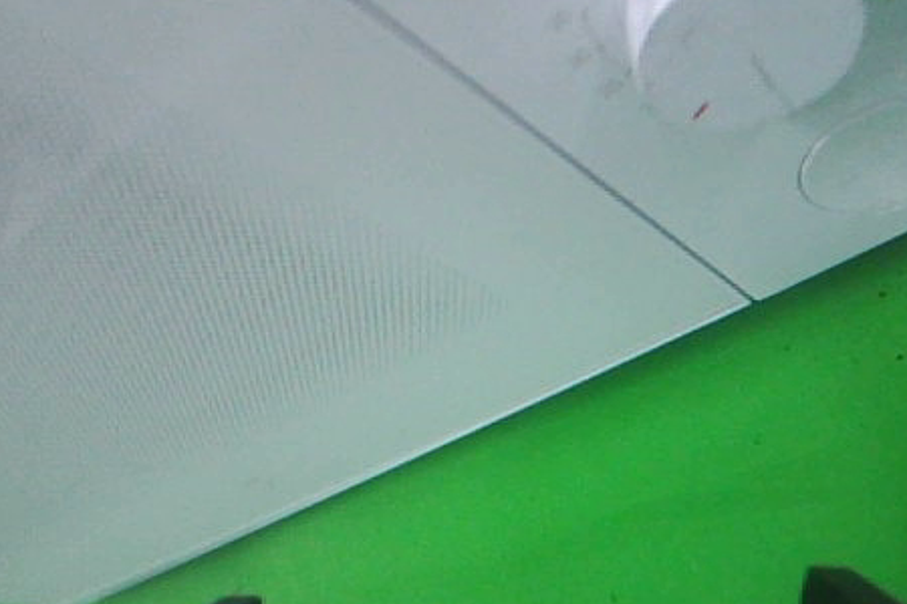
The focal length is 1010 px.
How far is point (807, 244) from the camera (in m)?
0.223
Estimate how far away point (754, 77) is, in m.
0.158
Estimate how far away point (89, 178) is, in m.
0.192
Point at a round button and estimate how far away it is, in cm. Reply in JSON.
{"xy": [891, 154], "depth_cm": 19.9}
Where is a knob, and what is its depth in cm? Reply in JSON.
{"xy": [744, 15], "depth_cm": 14.8}
